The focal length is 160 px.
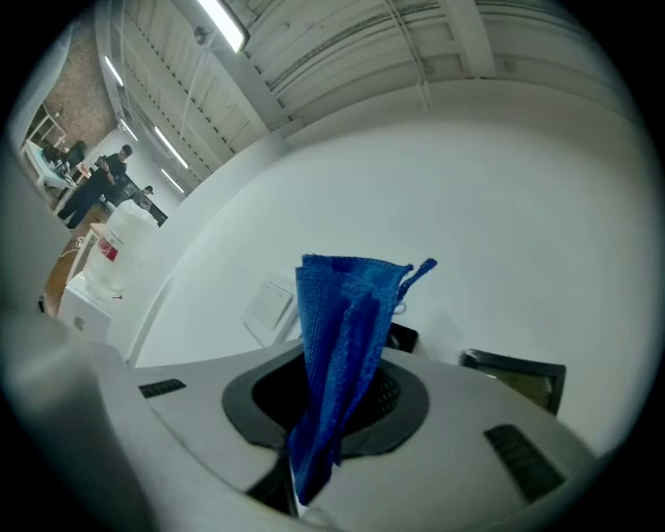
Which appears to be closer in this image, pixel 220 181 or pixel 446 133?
pixel 446 133

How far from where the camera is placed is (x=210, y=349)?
21.0 cm

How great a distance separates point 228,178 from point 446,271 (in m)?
1.600

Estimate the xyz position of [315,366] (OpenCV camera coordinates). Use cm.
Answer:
(-0.9, 5.3, 7.2)

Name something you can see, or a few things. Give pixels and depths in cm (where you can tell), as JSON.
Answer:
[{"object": "panel", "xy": [517, 377]}, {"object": "cloth", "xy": [338, 364], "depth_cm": 6.9}]

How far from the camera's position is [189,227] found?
0.960 meters

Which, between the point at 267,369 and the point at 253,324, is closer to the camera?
the point at 267,369

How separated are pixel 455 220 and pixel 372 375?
177 millimetres

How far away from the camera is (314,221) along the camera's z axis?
0.282 m

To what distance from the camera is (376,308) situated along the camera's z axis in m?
0.077

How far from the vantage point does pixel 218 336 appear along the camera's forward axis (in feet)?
0.723

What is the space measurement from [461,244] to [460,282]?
0.141 ft

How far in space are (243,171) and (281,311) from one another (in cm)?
154.4

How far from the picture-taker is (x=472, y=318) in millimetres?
92

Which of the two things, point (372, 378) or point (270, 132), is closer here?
point (372, 378)

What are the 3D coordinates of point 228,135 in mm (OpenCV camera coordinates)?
(-1587, -1949, 1740)

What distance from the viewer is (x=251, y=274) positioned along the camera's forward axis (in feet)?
0.906

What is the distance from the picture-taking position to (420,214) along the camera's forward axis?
17.8cm
